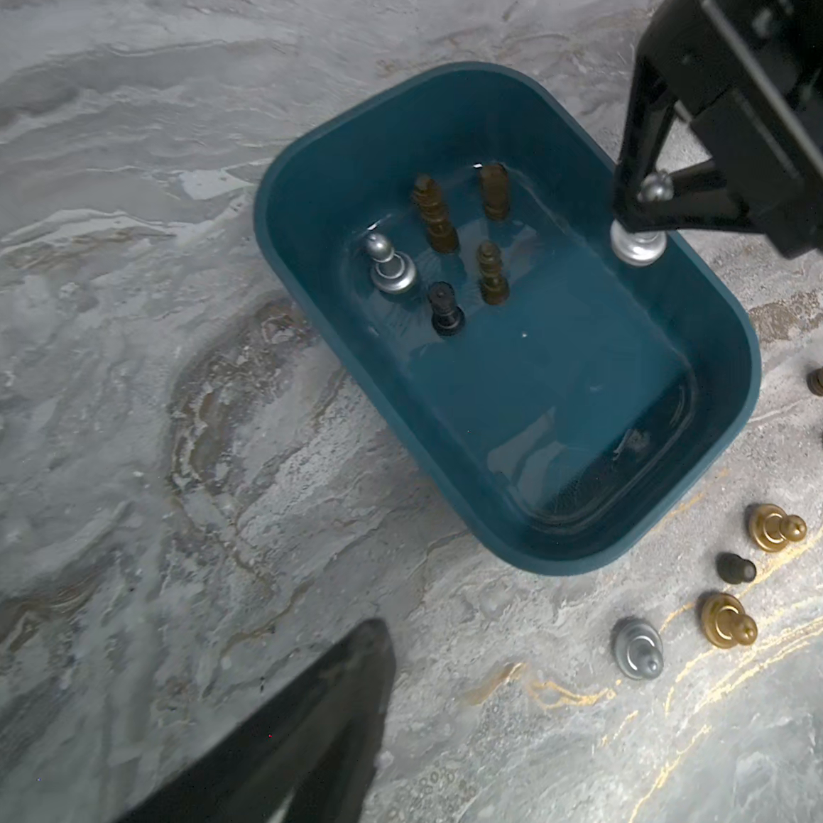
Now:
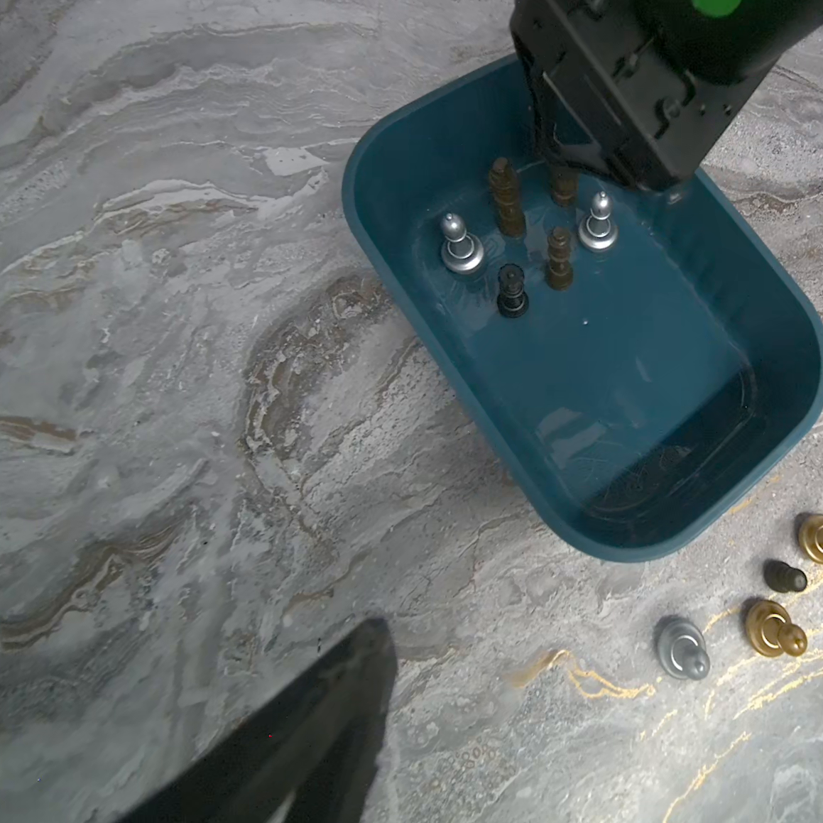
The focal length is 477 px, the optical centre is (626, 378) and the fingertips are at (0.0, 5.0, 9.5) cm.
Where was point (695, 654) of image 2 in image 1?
[648, 654]
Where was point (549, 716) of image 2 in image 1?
[508, 731]
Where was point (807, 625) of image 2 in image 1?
[760, 614]
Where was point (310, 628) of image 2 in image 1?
[251, 667]
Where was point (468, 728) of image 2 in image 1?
[425, 753]
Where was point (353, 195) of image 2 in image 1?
[265, 219]
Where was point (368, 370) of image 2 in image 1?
[303, 395]
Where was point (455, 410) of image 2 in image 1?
[392, 432]
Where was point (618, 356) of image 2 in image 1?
[559, 366]
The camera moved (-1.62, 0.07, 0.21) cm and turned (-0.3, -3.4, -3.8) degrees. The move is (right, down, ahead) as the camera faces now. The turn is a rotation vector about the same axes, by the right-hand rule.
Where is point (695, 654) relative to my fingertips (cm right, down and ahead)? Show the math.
Same point in image 1: (648, 654)
Lens distortion: small
Without the rotation = (648, 654) rotated by (0.3, 3.4, 3.8) degrees = (658, 653)
Disparity in x = 658 − 695 = -37 px
Pixels from centre = 658 − 626 = 32 px
Depth = (focal length × move right − pixels from centre × move ahead) ÷ disparity = (477 × (-1.62) − 32 × 0.21) ÷ (-37) = (-772.74 − 6.72) ÷ (-37) = -779.46 ÷ (-37) = 21.1 cm
Right of the camera ≈ 3.1 cm
Down from the camera ≈ 11.5 cm
From the fingertips = (right, down, depth) − fingertips = (3.1, 11.5, 21.1) − (0.0, 5.0, 9.5) = (3.1, 6.5, 11.6) cm
Is that point where the fingertips would close? no
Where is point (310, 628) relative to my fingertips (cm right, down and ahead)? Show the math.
Same point in image 1: (251, 667)
Lens distortion: small
Without the rotation = (251, 667) rotated by (0.3, 3.4, 3.8) degrees = (279, 628)
Disparity in x = 279 − 310 = -31 px
Pixels from centre = 279 − 626 = -347 px
Depth = (focal length × move right − pixels from centre × move ahead) ÷ disparity = (477 × (-1.62) − (-347) × 0.21) ÷ (-31) = (-772.74 − (-72.87)) ÷ (-31) = -699.87 ÷ (-31) = 22.6 cm
Right of the camera ≈ -15.0 cm
Down from the camera ≈ 11.1 cm
From the fingertips = (right, down, depth) − fingertips = (-15.0, 11.1, 22.6) − (0.0, 5.0, 9.5) = (-15.0, 6.1, 13.1) cm
Is that point where the fingertips would close? no
